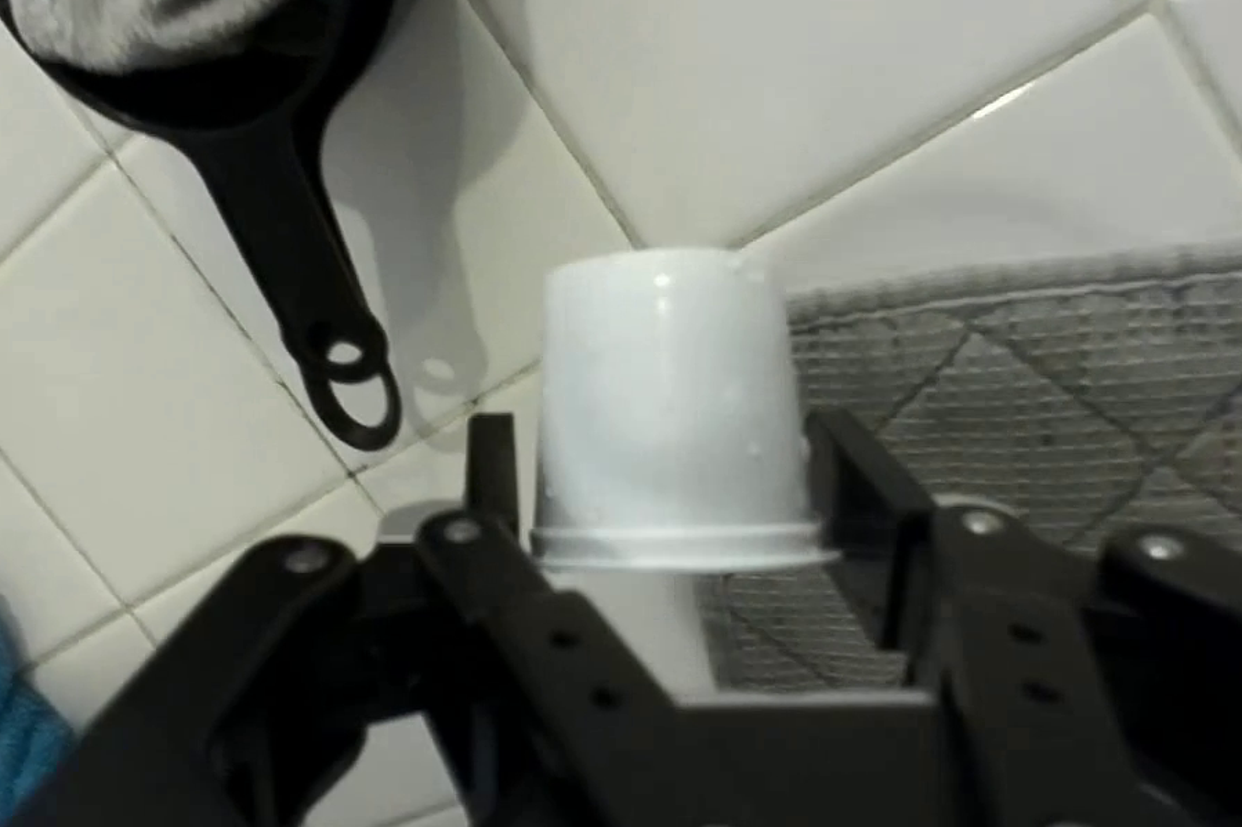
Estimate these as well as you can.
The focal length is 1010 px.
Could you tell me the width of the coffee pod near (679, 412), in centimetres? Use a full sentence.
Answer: A gripper closing on the coffee pod near (679, 412) needs an opening of about 4.1 cm.
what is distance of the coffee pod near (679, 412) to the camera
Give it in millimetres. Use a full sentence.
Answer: From where the picture was taken, the coffee pod near (679, 412) is about 154 mm away.
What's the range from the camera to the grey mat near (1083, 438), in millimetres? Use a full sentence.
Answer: Seen from the camera, the grey mat near (1083, 438) lies at a depth of 219 mm.
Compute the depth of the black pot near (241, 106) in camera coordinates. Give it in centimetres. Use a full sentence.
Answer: Measured from the camera, the black pot near (241, 106) is 19.6 cm away.
